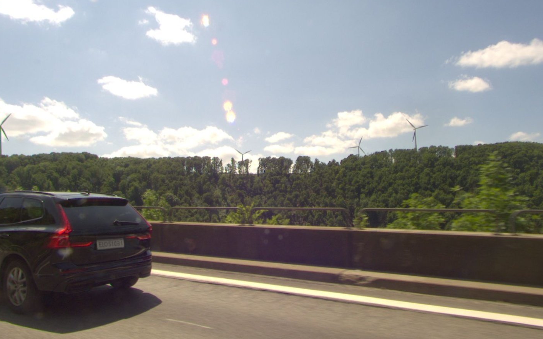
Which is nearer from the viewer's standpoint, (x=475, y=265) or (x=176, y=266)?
(x=475, y=265)

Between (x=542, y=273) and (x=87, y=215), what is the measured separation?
6.62 meters

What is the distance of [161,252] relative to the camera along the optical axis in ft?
18.0

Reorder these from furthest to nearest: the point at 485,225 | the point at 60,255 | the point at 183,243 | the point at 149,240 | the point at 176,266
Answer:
the point at 485,225 > the point at 183,243 > the point at 176,266 > the point at 149,240 > the point at 60,255

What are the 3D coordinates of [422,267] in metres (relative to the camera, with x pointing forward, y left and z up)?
(6.57, -2.62, -1.64)

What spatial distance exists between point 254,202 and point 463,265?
18.1m

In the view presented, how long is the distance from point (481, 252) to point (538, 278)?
816 millimetres

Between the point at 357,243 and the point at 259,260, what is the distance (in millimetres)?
2213

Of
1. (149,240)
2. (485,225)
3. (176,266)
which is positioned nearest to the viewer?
(149,240)

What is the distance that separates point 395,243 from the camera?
683cm

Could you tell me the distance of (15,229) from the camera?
4.99 meters

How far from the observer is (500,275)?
19.7ft

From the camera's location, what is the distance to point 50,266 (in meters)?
4.42

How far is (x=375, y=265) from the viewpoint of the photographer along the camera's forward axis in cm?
695

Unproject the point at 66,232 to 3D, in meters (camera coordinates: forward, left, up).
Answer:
(4.57, 2.57, -0.76)

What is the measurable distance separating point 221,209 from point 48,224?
14.5ft

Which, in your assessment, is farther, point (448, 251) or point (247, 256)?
point (247, 256)

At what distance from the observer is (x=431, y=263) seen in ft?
21.4

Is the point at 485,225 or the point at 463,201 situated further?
the point at 463,201

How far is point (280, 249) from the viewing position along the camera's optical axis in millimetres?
7894

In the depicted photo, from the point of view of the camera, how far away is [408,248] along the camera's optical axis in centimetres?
673

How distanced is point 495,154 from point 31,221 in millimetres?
11479

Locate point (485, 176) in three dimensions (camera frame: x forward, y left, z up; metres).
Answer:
(11.14, -6.13, -0.20)
